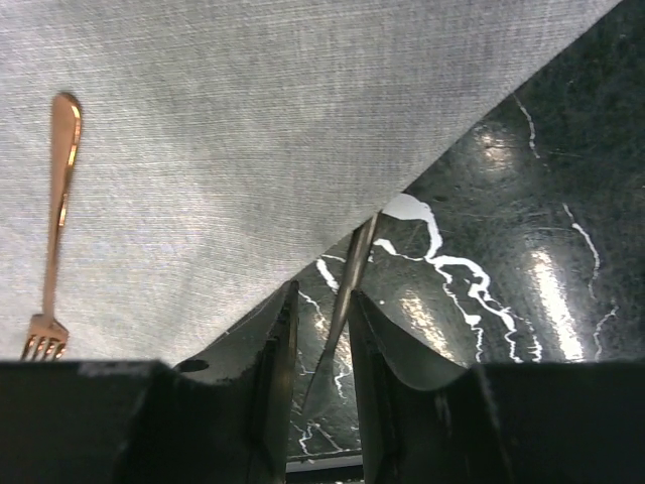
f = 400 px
| finger-to-cloth at column 292, row 217 gap | 3.5 cm |
